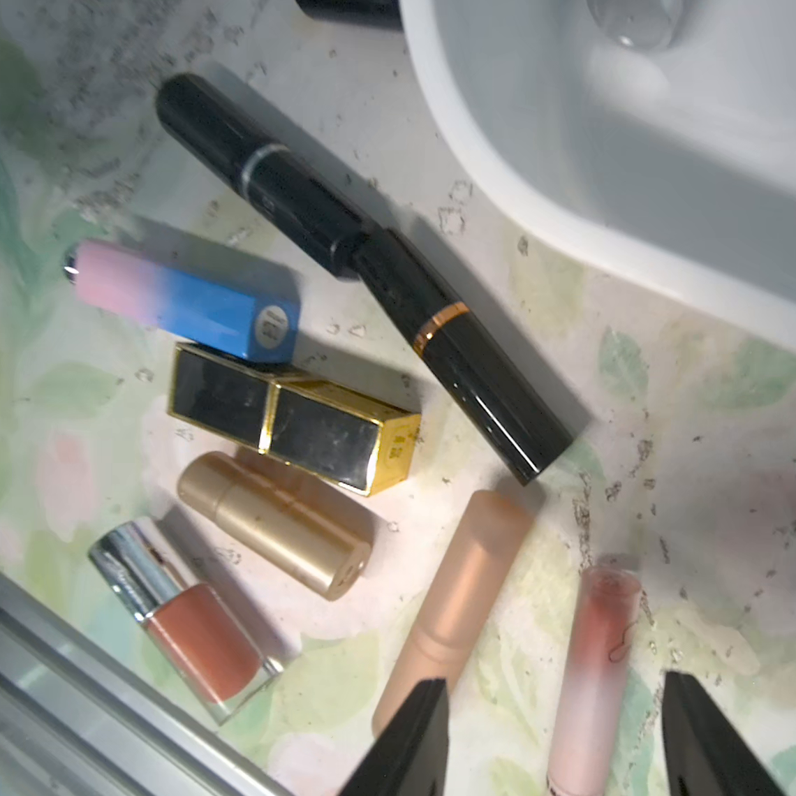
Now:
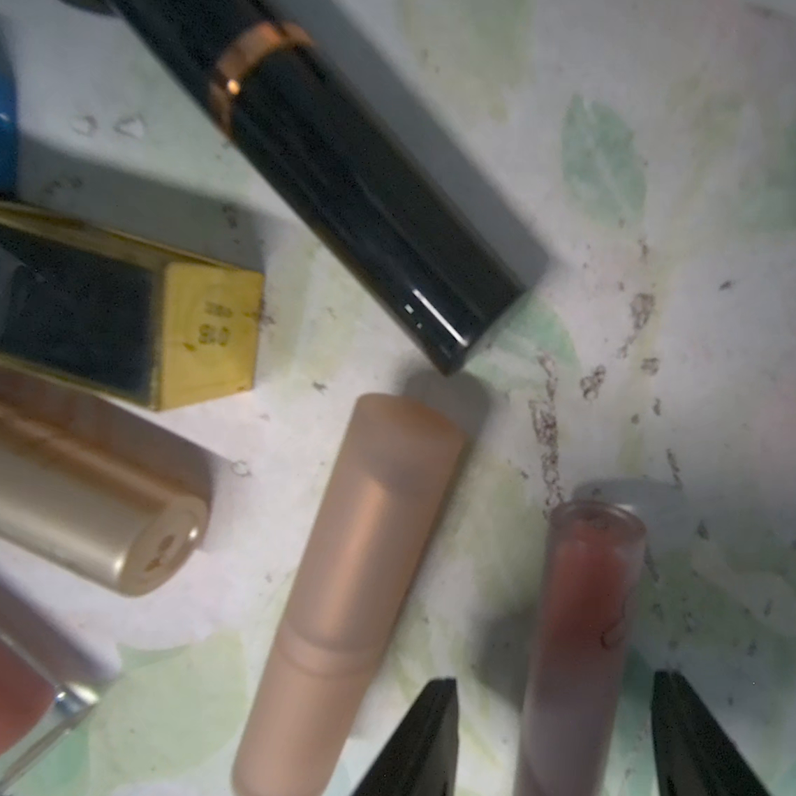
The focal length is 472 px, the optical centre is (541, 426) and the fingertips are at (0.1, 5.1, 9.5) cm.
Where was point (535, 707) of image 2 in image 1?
[566, 705]
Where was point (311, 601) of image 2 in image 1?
[436, 614]
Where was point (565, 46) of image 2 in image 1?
[603, 302]
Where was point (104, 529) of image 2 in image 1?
[323, 560]
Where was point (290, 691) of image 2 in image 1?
[419, 670]
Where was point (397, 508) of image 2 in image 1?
[488, 561]
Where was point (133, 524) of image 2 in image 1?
[338, 558]
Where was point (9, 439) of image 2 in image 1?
[275, 502]
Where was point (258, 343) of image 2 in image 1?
[412, 453]
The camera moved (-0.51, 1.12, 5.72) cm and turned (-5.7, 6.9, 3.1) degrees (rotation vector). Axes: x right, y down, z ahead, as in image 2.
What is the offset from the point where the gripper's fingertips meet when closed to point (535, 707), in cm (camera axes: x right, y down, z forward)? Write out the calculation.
Match in image 1: (566, 705)
Lens distortion: small, but non-square pixels can throw off triangulation
Estimated depth: about 8.8 cm
Right of the camera: about -0.1 cm
Down from the camera: about 4.9 cm
Offset = (right, down, depth) - fingertips = (-0.1, 4.9, 8.8) - (0.1, 5.1, 9.5) = (-0.2, -0.2, -0.7) cm
Between the fingers? yes
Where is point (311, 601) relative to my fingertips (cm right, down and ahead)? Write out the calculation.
Match in image 1: (436, 614)
Lens distortion: small
Corrected for the turn = (436, 614) rotated by (5.7, -6.9, -3.1) degrees = (388, 574)
Parallax in x = 388 - 311 = 77 px
Pixels from centre = 388 - 541 = -153 px
Depth = (focal length * move right - pixels from centre * move ahead) / parallax = (472 * (-0.51) - (-153) * 5.72) / 77 = (-240.72 - (-875.16)) / 77 = 634.44 / 77 = 8.2 cm
Right of the camera: about -4.0 cm
Down from the camera: about 2.9 cm
Offset = (right, down, depth) - fingertips = (-4.0, 2.9, 8.2) - (0.1, 5.1, 9.5) = (-4.1, -2.2, -1.3) cm
Between the fingers? no
